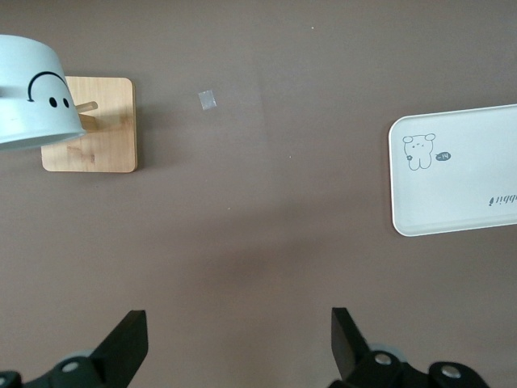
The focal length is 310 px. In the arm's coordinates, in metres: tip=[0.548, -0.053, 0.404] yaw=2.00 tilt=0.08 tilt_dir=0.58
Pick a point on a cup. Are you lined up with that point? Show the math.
Cup: pixel (28, 94)
Going straight down, the gripper lands at: (252, 193)
Error right in the picture ≈ -0.189 m
Error up in the picture ≈ 0.136 m
Picture right, in the arm's axes = (cos(yaw), sin(yaw)) = (cos(2.00), sin(2.00)) = (-0.416, 0.909)
Picture up, in the arm's axes = (-sin(yaw), cos(yaw)) = (-0.909, -0.416)
Move = error right × picture right + error up × picture up = -0.189 × (-0.416, 0.909) + 0.136 × (-0.909, -0.416) = (-0.045, -0.228) m
Target = tip + move = (0.548, -0.053) + (-0.045, -0.228) = (0.503, -0.281) m
Length of the move = √((-0.045)² + (-0.228)²) = 0.232 m
Lined up (within 0.02 m)? 0.232 ≥ 0.02, so no
